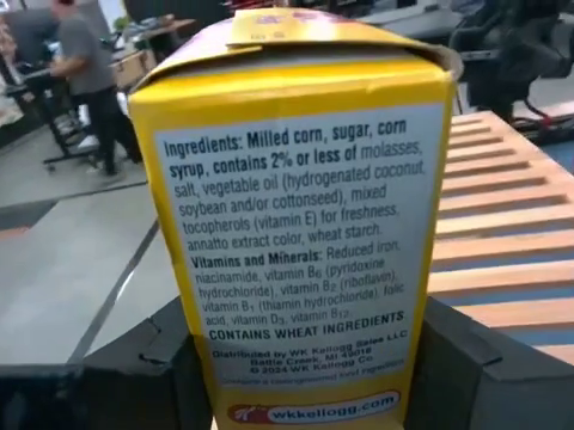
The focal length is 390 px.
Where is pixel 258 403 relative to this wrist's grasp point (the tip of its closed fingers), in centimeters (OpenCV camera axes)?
(-0.9, 1.7, -3.4)

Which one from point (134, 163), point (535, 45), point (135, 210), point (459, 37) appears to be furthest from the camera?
point (134, 163)

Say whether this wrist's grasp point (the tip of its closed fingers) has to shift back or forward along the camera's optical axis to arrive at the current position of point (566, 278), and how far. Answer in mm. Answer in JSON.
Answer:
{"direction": "forward", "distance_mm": 93}

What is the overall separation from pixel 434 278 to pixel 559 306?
0.184 feet

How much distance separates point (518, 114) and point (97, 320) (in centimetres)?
187.2

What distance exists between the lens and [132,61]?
4502 mm

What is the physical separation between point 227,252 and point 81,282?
7.841 ft

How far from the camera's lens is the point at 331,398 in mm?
76

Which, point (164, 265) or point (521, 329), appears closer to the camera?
point (521, 329)

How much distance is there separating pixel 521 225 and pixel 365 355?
221 millimetres

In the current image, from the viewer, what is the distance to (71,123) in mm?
4243

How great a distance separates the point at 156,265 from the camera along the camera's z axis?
2.118 m

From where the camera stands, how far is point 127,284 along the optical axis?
202.0 centimetres

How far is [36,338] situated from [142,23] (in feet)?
15.108

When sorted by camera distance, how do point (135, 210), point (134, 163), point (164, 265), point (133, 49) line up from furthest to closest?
point (133, 49) → point (134, 163) → point (135, 210) → point (164, 265)

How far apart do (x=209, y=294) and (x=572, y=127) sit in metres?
0.781

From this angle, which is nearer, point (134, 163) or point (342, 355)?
point (342, 355)

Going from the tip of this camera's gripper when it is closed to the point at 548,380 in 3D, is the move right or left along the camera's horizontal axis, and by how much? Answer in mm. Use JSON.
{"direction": "right", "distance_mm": 28}

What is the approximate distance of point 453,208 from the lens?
275 mm

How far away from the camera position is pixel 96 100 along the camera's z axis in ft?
10.512

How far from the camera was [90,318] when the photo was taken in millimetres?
1841

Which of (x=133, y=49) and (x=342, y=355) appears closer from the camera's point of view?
(x=342, y=355)

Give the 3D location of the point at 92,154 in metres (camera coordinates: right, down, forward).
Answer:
(-2.036, -0.632, 3.930)

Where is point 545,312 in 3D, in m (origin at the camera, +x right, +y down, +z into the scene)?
(0.121, 0.046, 0.187)

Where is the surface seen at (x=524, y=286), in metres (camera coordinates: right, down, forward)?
(0.122, 0.037, 0.205)

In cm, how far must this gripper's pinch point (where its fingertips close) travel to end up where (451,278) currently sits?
13.9

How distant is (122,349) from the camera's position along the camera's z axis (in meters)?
0.061
